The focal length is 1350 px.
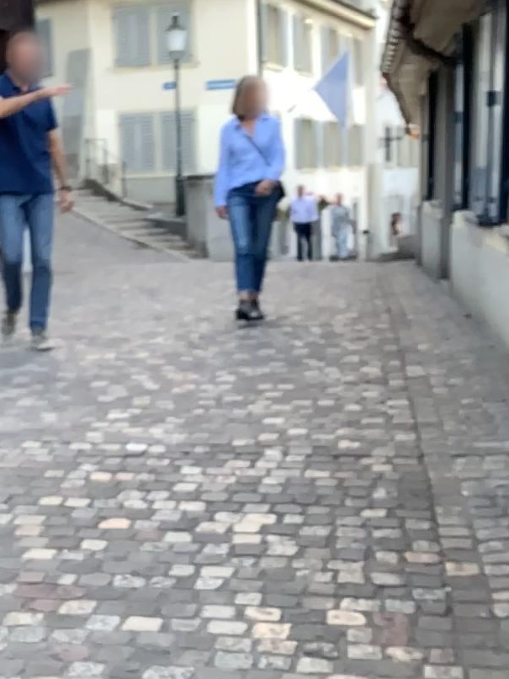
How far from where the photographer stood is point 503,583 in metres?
3.63

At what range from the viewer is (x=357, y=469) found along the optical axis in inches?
191

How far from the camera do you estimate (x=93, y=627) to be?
134 inches

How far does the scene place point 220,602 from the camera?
3.57 metres
